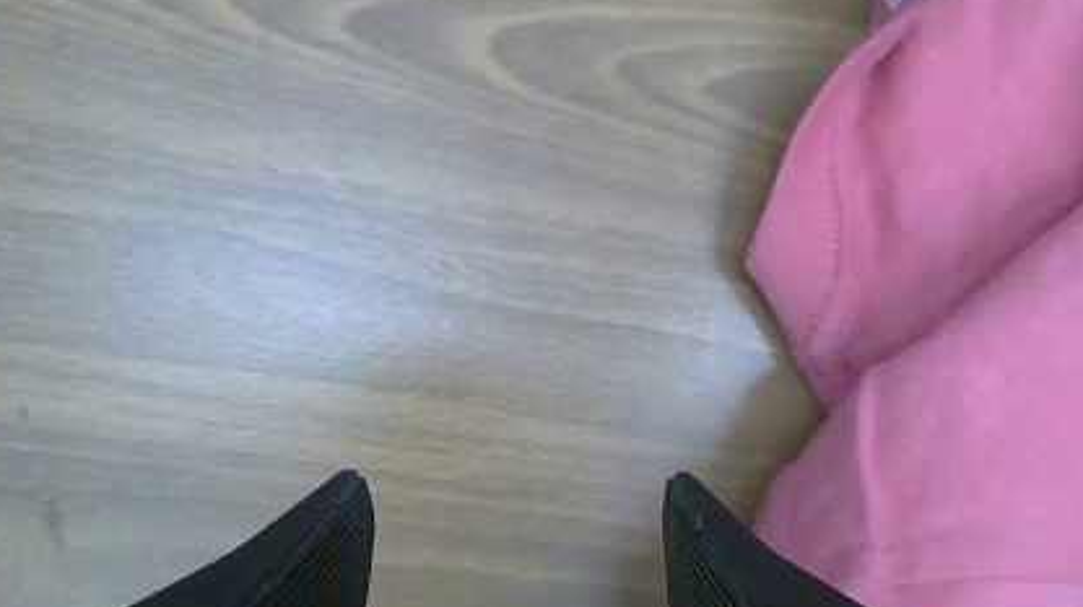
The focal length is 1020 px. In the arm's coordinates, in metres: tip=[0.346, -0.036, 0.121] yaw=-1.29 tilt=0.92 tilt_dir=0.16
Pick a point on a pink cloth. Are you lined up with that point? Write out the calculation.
Pink cloth: pixel (1063, 258)
Going straight down, the gripper lands at: (461, 460)
Error right in the image ≈ 0.139 m
Error up in the image ≈ 0.047 m
Image right, in the arm's axes = (cos(yaw), sin(yaw)) = (cos(-1.29), sin(-1.29)) = (0.277, -0.961)
Image up, in the arm's axes = (-sin(yaw), cos(yaw)) = (0.961, 0.277)
Move = error right · image right + error up · image up = 0.139 · (0.277, -0.961) + 0.047 · (0.961, 0.277) = (0.084, -0.121) m
Goal = tip + move = (0.346, -0.036) + (0.084, -0.121) = (0.430, -0.157) m
Distance to move = √(0.084² + (-0.121)²) = 0.147 m
Lined up (within 0.02 m)? 0.147 ≥ 0.02, so no
